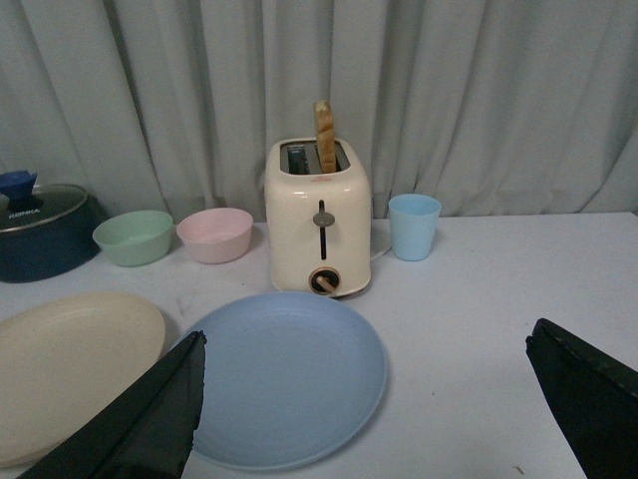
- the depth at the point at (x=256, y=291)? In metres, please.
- around 0.550m
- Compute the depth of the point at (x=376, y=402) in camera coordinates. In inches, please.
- around 14.3in
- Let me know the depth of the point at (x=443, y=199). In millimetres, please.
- around 701mm
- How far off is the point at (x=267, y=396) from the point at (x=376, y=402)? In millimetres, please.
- around 108mm
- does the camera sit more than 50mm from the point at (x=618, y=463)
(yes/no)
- yes
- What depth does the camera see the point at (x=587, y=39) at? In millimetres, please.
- around 554mm
